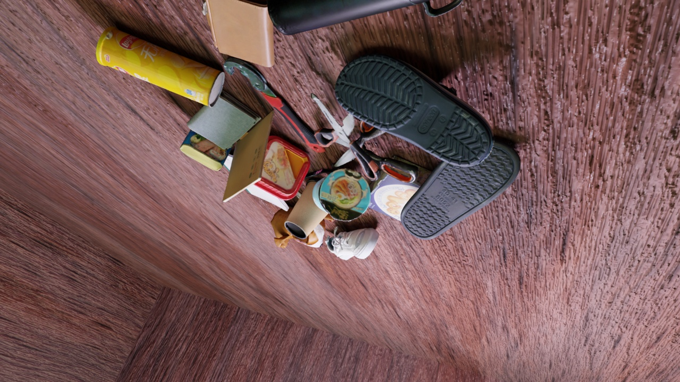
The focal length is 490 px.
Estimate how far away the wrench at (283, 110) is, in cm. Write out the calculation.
Edges: (227, 57), (326, 146)
Real size across the line of sight ~ 25.1 cm
Apparent size = sqrt((326 - 227)**2 + (146 - 57)**2) = 133 px
Depth = focal length * real size / apparent size = 490 * 25.1 / 133 = 92.5 cm
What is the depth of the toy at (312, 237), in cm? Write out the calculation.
Edges: (270, 222), (331, 220)
Real size across the line of sight ~ 16.1 cm
Apparent size = sqrt((331 - 270)**2 + (222 - 220)**2) = 61 px
Depth = focal length * real size / apparent size = 490 * 16.1 / 61 = 129.3 cm
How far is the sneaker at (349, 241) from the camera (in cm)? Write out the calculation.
Edges: (325, 241), (377, 242)
Real size across the line of sight ~ 13.9 cm
Apparent size = sqrt((377 - 325)**2 + (242 - 241)**2) = 52 px
Depth = focal length * real size / apparent size = 490 * 13.9 / 52 = 131.0 cm
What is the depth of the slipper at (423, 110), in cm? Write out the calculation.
Edges: (341, 70), (492, 146)
Real size across the line of sight ~ 25.2 cm
Apparent size = sqrt((492 - 341)**2 + (146 - 70)**2) = 169 px
Depth = focal length * real size / apparent size = 490 * 25.2 / 169 = 73.1 cm
